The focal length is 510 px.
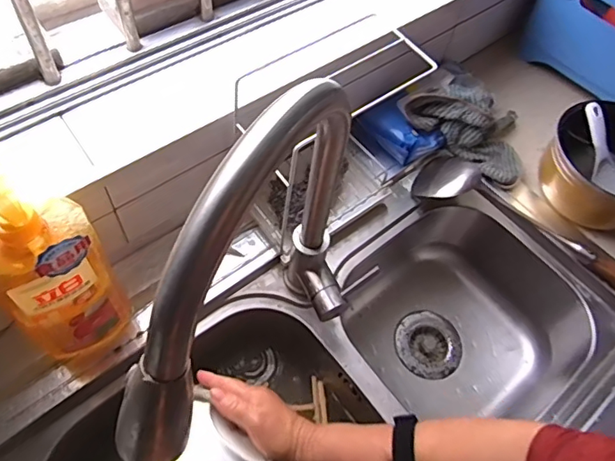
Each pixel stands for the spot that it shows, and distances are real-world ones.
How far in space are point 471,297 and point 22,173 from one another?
0.717m

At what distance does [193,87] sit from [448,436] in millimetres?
461

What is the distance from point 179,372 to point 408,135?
0.571m

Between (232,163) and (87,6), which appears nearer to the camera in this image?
(232,163)

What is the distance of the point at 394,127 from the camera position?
79.6 cm

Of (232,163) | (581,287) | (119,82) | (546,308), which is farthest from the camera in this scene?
(546,308)

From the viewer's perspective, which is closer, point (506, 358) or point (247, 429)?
point (247, 429)

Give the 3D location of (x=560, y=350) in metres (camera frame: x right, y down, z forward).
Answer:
(0.380, 0.176, 0.810)

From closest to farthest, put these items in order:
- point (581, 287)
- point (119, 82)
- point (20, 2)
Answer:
point (20, 2), point (119, 82), point (581, 287)

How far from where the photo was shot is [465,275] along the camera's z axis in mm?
907

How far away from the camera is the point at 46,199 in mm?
509

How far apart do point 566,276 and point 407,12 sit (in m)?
0.443

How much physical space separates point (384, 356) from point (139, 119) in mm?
540

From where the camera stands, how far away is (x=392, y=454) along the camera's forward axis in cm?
48.2

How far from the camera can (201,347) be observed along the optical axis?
754mm

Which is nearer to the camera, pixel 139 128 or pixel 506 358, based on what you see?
pixel 139 128

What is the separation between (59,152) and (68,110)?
0.066 m

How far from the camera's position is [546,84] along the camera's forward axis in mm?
951

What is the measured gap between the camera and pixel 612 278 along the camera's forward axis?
72.5 cm

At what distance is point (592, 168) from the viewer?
0.771 meters

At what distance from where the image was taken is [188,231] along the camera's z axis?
0.903ft

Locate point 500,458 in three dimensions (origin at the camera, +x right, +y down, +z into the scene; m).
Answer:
(0.154, 0.180, 0.439)

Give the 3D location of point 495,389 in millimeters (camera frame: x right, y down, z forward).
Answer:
(291, 243, 843)
